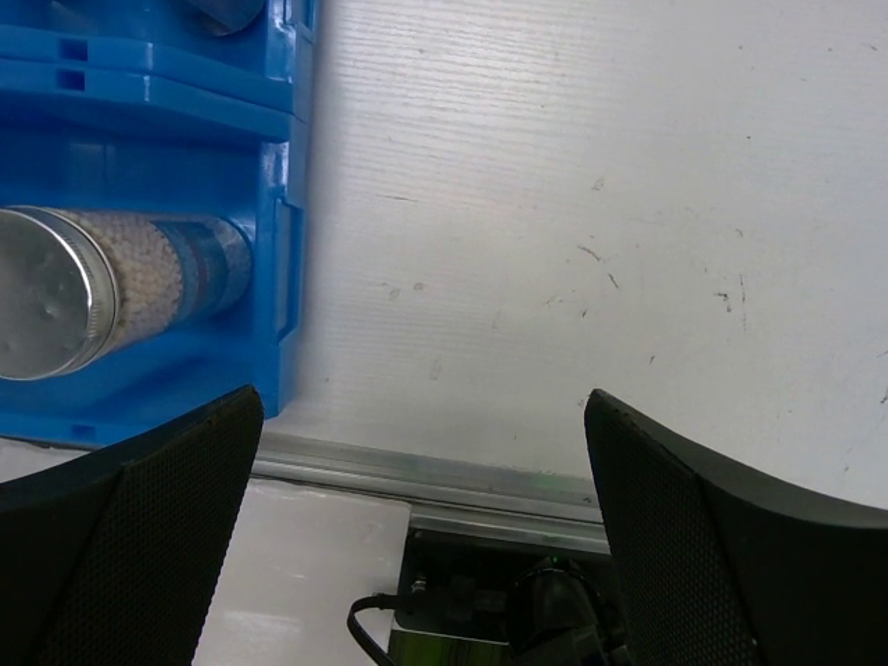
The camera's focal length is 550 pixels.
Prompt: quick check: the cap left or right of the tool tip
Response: Left

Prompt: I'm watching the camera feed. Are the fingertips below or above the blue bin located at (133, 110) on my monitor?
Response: Below

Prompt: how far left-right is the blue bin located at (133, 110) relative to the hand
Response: 121 millimeters left

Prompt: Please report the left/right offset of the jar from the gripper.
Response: 109 millimeters left

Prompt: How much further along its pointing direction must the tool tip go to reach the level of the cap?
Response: 43 millimeters

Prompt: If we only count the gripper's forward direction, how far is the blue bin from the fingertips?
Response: 128 millimeters

